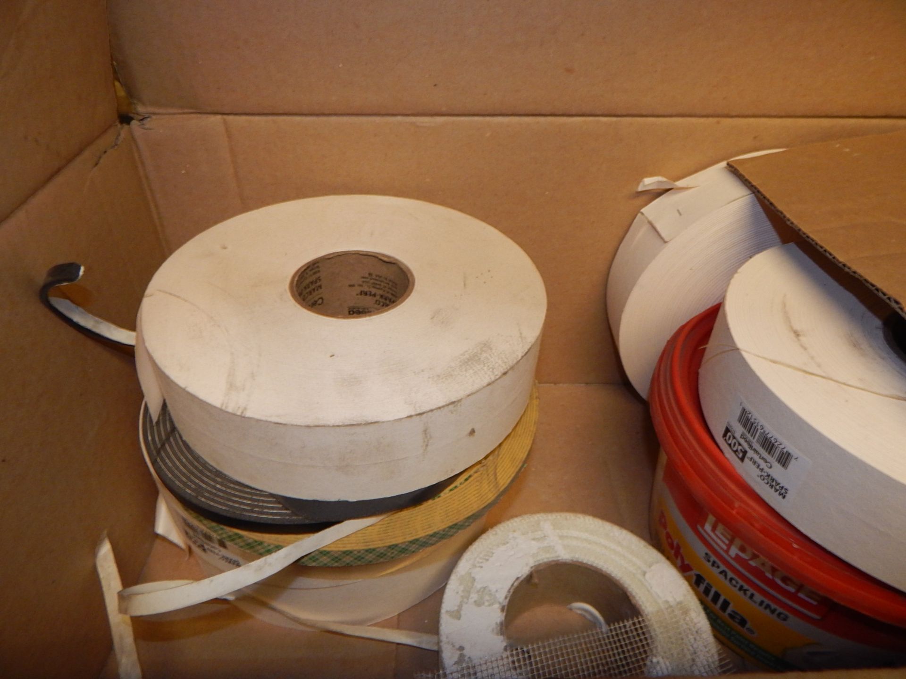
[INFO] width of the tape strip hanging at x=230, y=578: 0.011 m
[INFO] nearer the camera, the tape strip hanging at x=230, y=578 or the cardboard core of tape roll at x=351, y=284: the tape strip hanging
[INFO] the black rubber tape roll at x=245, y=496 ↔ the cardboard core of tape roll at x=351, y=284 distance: 0.144 m
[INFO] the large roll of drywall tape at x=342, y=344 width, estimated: 0.202 m
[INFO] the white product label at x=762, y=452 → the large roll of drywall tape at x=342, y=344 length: 0.216 m
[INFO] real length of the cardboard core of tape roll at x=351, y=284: 0.076 m
